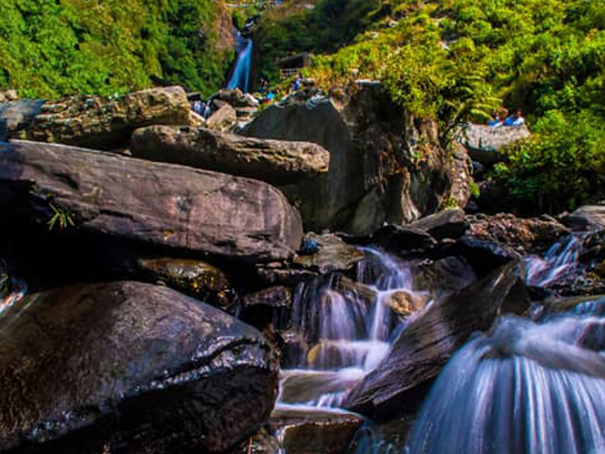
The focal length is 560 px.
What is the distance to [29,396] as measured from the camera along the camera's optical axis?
360 cm

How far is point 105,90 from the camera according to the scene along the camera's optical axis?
2400 centimetres

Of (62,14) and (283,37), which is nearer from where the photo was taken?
(62,14)

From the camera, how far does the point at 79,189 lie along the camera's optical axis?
5.74 m

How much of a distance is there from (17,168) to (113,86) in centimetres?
2101

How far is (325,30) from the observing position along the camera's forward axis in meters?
42.5

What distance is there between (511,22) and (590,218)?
1904 cm

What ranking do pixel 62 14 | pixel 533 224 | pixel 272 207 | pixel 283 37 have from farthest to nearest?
pixel 283 37
pixel 62 14
pixel 533 224
pixel 272 207

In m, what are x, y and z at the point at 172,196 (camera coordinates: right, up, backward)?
(-1.42, 0.34, -6.04)

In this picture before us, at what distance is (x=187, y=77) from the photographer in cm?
3503

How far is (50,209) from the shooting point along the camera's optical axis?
18.4 ft

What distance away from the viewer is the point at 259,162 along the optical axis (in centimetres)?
715

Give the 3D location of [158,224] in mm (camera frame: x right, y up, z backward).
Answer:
(-1512, 27, -5844)

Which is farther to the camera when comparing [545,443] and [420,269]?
[420,269]

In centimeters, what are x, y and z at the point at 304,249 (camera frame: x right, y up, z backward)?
(2, -30, -722)

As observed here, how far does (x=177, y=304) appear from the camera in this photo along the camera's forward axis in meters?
4.57

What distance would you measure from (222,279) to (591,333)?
3.70 metres

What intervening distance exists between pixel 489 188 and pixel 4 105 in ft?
33.3

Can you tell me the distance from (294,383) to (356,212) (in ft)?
14.3

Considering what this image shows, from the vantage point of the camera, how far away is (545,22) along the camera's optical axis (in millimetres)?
23562

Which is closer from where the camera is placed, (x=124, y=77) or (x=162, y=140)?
(x=162, y=140)

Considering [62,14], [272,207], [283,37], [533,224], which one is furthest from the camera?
[283,37]

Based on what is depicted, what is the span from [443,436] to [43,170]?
4.59 m
